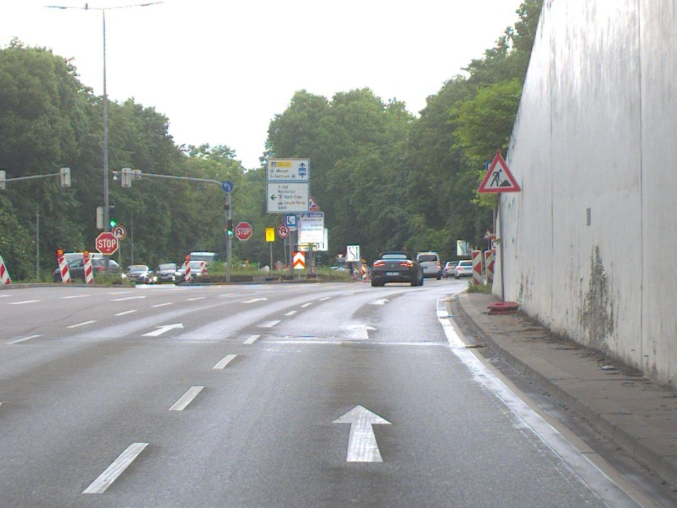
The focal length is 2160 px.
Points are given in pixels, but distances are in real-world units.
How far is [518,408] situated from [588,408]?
0.70 m

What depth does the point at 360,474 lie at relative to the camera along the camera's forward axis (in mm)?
13507

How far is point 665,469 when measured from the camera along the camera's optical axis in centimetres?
1399

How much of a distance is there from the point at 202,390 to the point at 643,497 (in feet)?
26.7

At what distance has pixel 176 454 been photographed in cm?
1439

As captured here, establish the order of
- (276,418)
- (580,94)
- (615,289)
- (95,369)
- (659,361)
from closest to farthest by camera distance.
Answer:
1. (276,418)
2. (659,361)
3. (95,369)
4. (615,289)
5. (580,94)

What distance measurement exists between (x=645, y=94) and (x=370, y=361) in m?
4.92

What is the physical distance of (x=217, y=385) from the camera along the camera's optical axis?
21.0 m

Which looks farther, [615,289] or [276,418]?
[615,289]

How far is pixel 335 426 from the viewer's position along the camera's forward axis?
1669cm

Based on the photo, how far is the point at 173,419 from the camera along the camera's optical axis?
17.0m

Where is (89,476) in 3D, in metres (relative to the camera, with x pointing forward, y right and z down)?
(13.23, -1.52, 1.35)

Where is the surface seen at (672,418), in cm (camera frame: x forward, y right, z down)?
(1663, 257, 126)

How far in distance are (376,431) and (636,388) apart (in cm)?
397

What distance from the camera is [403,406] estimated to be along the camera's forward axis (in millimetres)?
18916

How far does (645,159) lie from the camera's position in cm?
2250

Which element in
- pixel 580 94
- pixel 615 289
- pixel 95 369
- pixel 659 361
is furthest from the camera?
pixel 580 94

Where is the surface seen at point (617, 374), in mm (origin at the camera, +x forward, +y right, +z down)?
(21216, 2739, 1175)

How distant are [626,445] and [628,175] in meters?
8.97

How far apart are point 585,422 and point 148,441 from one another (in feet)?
13.4

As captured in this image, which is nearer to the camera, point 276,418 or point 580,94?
point 276,418

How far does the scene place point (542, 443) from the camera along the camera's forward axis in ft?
51.5

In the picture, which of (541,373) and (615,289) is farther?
(615,289)
